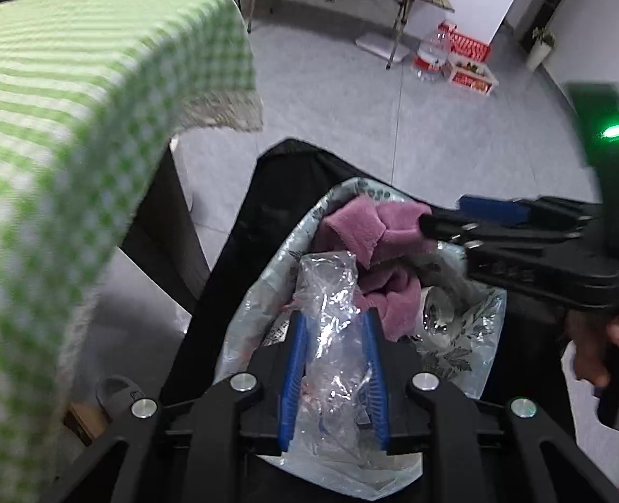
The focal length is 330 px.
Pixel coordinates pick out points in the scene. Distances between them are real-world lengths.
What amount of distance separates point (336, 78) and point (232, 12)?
1356 millimetres

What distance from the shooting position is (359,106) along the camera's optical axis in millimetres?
1306

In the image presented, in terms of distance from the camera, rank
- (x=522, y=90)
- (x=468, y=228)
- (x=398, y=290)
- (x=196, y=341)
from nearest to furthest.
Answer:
(x=468, y=228) → (x=398, y=290) → (x=196, y=341) → (x=522, y=90)

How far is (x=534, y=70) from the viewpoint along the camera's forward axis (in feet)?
7.294

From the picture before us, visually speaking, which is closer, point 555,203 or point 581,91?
point 581,91

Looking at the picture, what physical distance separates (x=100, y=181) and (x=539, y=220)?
257 millimetres

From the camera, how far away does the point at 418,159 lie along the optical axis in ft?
3.963

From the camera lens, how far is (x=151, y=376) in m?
0.696

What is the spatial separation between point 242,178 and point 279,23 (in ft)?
4.109

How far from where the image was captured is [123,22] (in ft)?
0.474

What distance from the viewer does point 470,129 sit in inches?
55.03

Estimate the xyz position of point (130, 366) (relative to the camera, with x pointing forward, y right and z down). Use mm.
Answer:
(694, -445, 286)

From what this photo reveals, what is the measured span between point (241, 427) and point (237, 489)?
2.0 centimetres

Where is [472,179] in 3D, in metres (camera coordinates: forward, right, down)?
(1.221, 0.673, -0.296)

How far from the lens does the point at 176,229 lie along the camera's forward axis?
0.350 metres

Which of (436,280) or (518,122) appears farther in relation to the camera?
(518,122)

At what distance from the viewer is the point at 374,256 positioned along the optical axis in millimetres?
288

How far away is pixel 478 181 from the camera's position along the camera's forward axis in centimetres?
121.9

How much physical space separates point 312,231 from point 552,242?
19.9cm

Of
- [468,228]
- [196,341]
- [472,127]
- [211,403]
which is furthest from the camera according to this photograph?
[472,127]

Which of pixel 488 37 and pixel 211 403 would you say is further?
pixel 488 37

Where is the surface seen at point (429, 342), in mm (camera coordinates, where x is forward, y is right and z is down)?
(317, 123, 96)

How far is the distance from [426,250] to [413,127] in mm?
1193
